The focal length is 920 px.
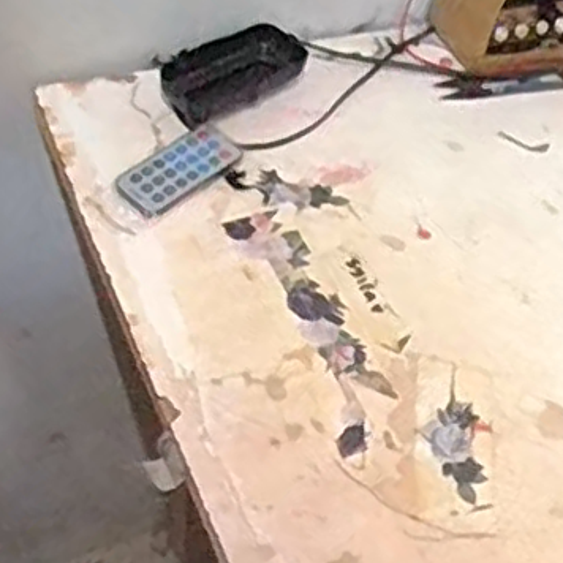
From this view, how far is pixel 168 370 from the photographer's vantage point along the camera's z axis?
513 millimetres

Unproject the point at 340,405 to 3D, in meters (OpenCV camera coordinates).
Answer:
(0.033, 0.070, 0.510)

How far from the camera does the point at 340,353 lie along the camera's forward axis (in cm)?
53.3

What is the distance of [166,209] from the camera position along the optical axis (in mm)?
588

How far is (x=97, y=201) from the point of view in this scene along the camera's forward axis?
583mm

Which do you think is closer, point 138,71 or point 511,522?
point 511,522

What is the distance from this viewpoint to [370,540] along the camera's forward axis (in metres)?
0.461

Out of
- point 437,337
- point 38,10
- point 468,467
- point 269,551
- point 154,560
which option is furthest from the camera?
point 154,560

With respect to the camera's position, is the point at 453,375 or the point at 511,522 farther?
the point at 453,375

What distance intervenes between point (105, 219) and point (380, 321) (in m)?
0.183

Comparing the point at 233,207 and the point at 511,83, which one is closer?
the point at 233,207

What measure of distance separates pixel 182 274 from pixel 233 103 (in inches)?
5.96

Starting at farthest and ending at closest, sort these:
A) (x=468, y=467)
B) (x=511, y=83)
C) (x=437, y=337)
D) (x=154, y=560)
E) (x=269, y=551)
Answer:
(x=154, y=560) → (x=511, y=83) → (x=437, y=337) → (x=468, y=467) → (x=269, y=551)

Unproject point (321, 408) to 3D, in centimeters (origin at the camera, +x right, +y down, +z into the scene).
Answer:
(2.3, 7.1, 50.9)

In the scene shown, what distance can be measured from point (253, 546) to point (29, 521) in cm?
71.2

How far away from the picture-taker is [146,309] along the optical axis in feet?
1.768

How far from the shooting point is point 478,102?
0.688 metres

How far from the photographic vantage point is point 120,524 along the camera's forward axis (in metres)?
1.171

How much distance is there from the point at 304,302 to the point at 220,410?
9.1cm

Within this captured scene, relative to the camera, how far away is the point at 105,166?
0.603 meters

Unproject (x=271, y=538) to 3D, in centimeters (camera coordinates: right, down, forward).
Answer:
(-0.5, 13.0, 45.6)

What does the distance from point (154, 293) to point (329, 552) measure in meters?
0.189

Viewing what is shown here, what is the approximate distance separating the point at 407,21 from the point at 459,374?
0.318 metres
